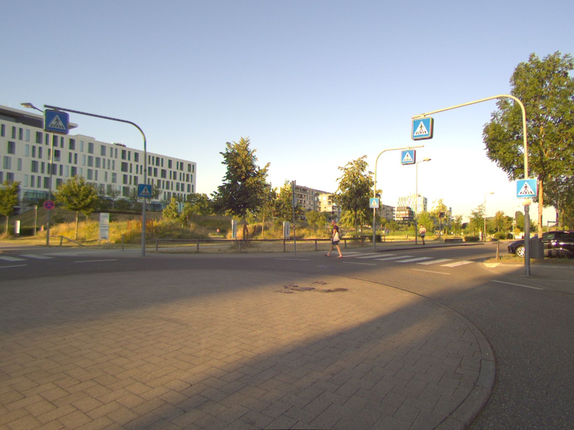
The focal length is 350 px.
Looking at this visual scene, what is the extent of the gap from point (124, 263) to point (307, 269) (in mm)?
6507

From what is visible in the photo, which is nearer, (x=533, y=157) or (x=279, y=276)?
(x=279, y=276)

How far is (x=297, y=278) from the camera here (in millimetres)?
9062

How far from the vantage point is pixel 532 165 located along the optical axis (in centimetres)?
1558

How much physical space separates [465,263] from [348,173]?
13132mm

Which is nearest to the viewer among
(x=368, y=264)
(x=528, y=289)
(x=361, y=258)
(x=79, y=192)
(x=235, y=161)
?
(x=528, y=289)

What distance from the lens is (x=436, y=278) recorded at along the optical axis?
9.56m

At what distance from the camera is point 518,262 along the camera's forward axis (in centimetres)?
1438

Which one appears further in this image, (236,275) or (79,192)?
(79,192)

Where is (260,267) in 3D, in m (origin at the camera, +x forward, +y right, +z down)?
(11.42, -0.84, 1.61)

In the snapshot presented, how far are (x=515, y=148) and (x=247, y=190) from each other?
14.2 m

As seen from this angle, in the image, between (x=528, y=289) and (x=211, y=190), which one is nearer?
(x=528, y=289)

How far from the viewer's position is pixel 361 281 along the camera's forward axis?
8.81m

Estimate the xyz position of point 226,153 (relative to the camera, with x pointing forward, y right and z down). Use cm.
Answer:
(2222, -378, -372)

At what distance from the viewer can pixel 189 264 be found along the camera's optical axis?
12220mm

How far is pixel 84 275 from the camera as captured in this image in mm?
9529

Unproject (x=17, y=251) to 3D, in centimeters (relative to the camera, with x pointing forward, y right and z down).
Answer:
(1730, -1299, 169)

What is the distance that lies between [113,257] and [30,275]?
4.73 metres

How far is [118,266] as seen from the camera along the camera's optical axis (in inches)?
462

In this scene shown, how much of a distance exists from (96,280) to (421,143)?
18184 millimetres

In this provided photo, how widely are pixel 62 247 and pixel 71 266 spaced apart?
9.06 m

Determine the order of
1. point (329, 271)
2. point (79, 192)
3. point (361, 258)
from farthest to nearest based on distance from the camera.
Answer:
point (79, 192), point (361, 258), point (329, 271)

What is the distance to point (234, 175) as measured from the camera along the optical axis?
21.8 m
